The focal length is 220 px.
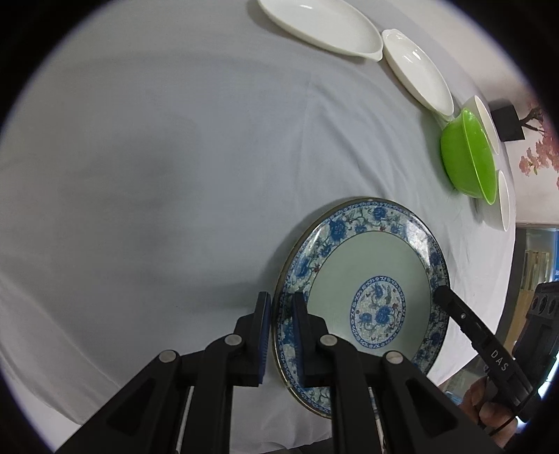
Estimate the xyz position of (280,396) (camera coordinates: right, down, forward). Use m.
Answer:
(0.000, 0.125, 0.139)

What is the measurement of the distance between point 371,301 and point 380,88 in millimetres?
203

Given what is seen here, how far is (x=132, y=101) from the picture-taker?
0.098 meters

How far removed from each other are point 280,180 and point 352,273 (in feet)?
0.268

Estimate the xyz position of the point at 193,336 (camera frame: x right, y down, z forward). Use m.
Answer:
(-0.055, 0.061, 0.119)

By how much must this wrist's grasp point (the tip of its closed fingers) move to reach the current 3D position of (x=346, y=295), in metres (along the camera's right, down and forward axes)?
(0.048, 0.005, 0.015)

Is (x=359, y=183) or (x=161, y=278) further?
(x=359, y=183)

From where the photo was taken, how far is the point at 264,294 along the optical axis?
0.113m

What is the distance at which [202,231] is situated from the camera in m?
0.119

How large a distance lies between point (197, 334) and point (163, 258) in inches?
2.02

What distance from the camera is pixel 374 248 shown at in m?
0.152

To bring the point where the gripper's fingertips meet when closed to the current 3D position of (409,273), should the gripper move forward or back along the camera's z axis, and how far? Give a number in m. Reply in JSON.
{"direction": "forward", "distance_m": 0.032}

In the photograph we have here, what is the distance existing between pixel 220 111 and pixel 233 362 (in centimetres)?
13.9

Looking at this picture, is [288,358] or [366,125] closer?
[288,358]

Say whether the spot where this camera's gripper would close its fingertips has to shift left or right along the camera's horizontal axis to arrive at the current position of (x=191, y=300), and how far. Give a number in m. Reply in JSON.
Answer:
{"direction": "left", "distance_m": 0.053}

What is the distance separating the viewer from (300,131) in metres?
0.135

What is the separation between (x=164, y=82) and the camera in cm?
10.4

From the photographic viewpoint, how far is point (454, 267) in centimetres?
20.5

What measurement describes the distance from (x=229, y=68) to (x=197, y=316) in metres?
0.172

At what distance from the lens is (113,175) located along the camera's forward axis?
99 mm

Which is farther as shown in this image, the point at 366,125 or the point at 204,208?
the point at 366,125

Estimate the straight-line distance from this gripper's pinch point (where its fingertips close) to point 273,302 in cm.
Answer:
0.7

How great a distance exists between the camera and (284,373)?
4.71 inches

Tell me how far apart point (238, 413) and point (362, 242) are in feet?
0.548

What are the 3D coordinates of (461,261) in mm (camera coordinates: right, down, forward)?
(245, 29, 213)
